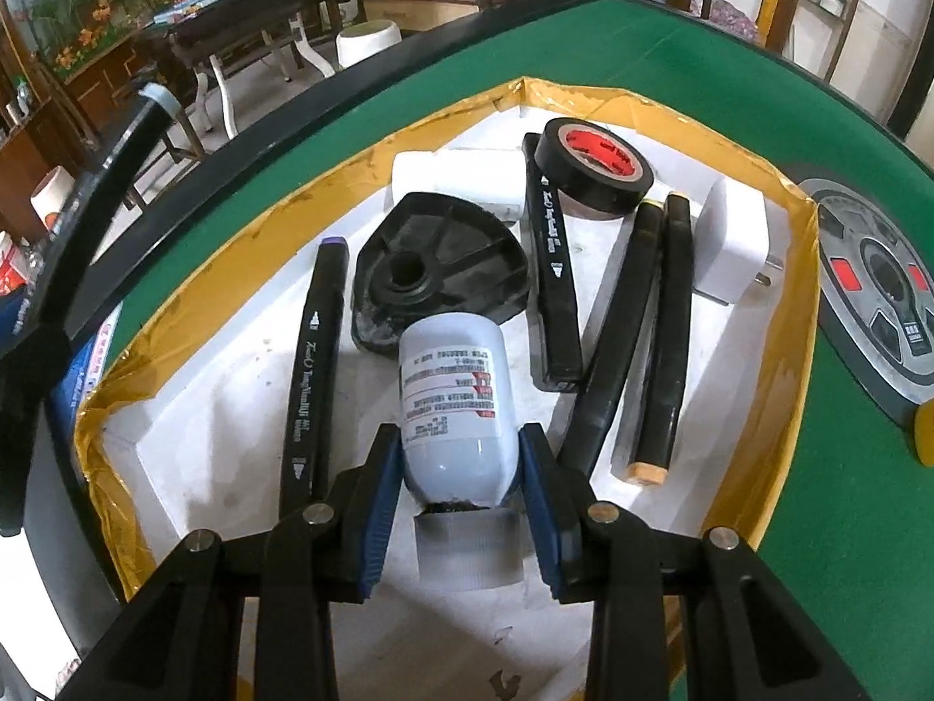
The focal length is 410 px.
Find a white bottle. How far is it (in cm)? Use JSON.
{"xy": [457, 423], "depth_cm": 10.4}
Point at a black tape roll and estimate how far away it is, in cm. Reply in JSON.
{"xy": [583, 159], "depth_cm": 17.2}
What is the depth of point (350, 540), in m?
0.07
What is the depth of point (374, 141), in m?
0.23
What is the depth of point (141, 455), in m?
0.13
